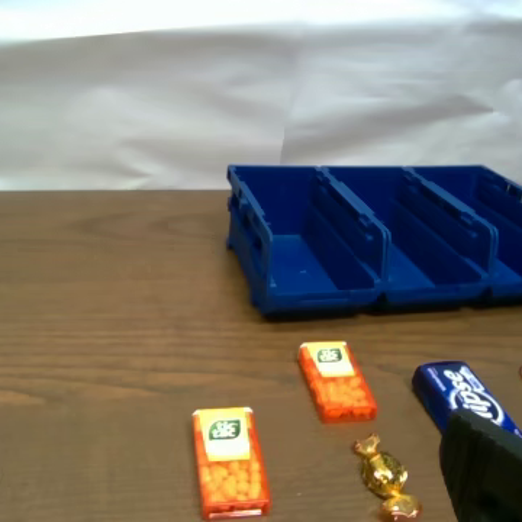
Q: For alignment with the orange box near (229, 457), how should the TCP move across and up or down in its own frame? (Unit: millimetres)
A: right by 7 millimetres and down by 148 millimetres
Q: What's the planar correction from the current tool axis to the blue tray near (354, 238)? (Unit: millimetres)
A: right by 111 millimetres and down by 91 millimetres
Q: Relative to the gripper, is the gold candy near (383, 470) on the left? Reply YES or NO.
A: NO
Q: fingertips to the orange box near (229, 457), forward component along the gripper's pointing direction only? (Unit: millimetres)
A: approximately 122 millimetres
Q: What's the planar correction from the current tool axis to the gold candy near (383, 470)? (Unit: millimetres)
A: right by 97 millimetres and down by 158 millimetres
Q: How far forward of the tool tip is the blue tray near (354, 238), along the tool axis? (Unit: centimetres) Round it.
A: approximately 31 centimetres
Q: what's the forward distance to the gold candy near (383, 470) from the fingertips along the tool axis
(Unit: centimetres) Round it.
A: approximately 13 centimetres
